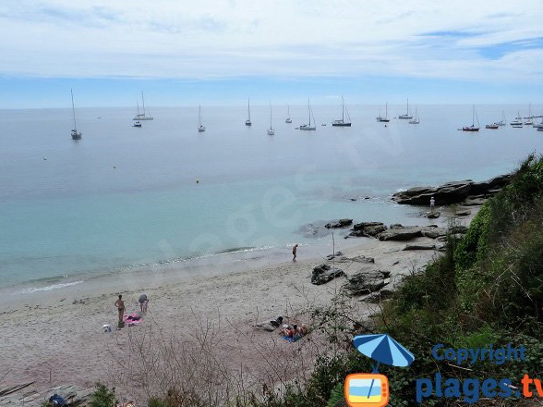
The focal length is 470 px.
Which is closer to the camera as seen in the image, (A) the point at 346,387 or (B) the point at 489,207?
(A) the point at 346,387

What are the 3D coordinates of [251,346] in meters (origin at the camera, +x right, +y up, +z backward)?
(-0.54, -3.88, -12.77)

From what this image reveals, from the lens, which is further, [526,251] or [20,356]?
[20,356]

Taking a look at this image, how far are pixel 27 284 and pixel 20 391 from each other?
12817 millimetres

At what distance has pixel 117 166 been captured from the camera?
64151 millimetres

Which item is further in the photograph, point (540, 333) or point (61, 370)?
point (61, 370)

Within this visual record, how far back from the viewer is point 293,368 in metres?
8.21

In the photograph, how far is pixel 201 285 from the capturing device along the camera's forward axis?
20.8m

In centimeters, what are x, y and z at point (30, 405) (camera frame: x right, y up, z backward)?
(-492, -413, -963)

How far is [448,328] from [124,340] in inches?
425

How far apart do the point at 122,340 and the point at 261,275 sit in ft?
28.4

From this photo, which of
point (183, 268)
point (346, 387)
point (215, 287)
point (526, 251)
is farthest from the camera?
point (183, 268)

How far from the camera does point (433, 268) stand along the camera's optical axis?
10.7 meters

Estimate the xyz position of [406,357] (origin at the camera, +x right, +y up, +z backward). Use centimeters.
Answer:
(121, -138, -421)

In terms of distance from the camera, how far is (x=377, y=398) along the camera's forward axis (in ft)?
12.3

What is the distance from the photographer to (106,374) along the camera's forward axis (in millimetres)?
11683

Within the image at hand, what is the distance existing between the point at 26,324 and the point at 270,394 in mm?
14473

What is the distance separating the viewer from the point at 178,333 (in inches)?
560

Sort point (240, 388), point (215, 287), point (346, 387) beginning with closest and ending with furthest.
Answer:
point (346, 387)
point (240, 388)
point (215, 287)

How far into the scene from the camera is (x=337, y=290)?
56.0 feet

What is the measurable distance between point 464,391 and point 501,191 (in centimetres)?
751

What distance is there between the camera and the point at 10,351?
14245 millimetres

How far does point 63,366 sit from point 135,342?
1937 millimetres
